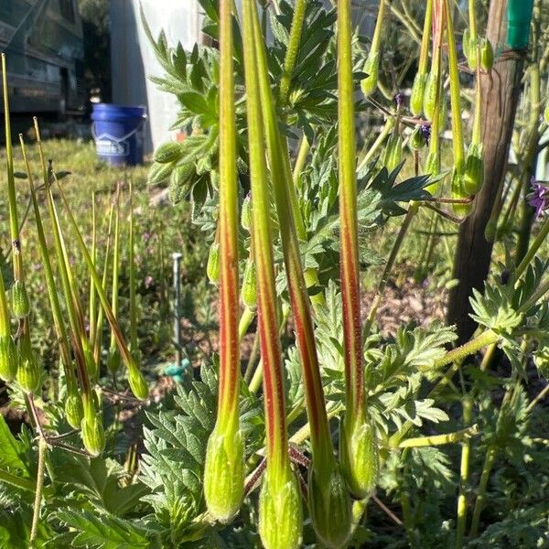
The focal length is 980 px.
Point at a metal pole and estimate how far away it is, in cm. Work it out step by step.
Position in the image: (177, 306)
Edge pixels: (176, 252), (177, 365)
Apparent span = sqrt((177 - 176)**2 + (365 - 252)**2) = 113 px
True span ~ 20.5 cm
Depth = focal length * true span / apparent span = 980 * 20.5 / 113 = 177.8 cm
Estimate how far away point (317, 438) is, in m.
0.715
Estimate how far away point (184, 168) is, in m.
0.898
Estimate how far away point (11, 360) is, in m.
0.983
